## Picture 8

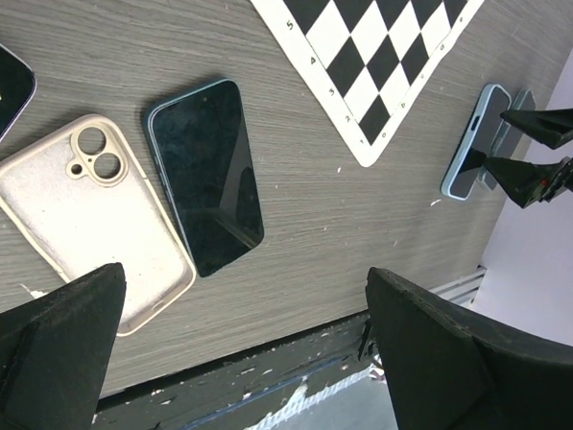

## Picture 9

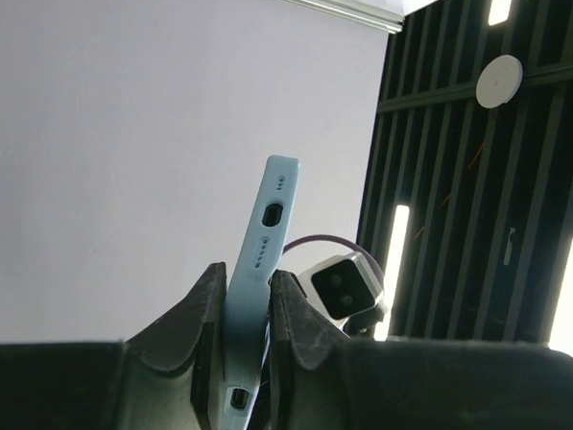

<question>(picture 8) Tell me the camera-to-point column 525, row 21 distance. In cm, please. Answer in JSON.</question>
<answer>{"estimate_cm": 56.0}</answer>
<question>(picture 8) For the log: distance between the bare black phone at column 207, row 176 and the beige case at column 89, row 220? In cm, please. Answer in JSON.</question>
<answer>{"estimate_cm": 8.5}</answer>
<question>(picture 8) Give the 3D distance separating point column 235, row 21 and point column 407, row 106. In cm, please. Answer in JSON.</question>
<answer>{"estimate_cm": 23.5}</answer>
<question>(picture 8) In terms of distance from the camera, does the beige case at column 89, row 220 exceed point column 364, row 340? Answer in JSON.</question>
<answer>{"estimate": false}</answer>
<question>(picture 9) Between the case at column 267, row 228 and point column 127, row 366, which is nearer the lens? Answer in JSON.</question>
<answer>{"estimate": "point column 127, row 366"}</answer>
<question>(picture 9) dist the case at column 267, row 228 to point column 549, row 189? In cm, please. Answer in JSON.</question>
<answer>{"estimate_cm": 204.5}</answer>
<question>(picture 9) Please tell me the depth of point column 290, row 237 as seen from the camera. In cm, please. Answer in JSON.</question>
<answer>{"estimate_cm": 97.4}</answer>
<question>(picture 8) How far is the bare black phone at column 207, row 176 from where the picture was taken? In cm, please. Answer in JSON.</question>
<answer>{"estimate_cm": 29.2}</answer>
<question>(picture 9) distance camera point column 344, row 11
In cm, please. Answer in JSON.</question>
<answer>{"estimate_cm": 93.2}</answer>
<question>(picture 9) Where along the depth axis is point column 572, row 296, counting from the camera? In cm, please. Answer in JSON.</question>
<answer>{"estimate_cm": 169.2}</answer>
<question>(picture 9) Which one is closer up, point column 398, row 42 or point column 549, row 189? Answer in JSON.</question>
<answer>{"estimate": "point column 549, row 189"}</answer>
